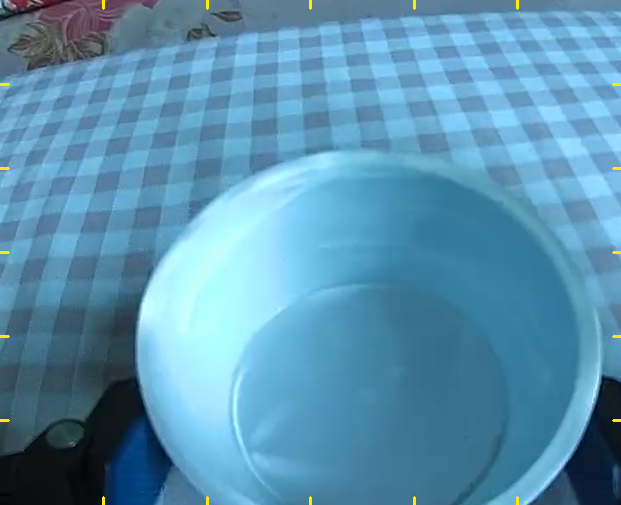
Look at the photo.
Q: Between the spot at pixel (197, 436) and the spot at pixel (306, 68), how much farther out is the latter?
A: 21.7 cm.
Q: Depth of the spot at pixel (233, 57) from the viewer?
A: 32.7 cm.
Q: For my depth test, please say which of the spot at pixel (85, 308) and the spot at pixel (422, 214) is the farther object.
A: The spot at pixel (85, 308).
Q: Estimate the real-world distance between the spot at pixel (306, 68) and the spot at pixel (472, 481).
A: 26.7 cm.
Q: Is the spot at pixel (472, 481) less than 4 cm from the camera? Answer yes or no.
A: No.
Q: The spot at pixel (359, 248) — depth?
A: 12.3 cm.
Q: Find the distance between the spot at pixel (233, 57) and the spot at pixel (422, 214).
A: 25.6 cm.
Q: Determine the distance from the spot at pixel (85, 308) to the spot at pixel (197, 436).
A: 14.4 cm.
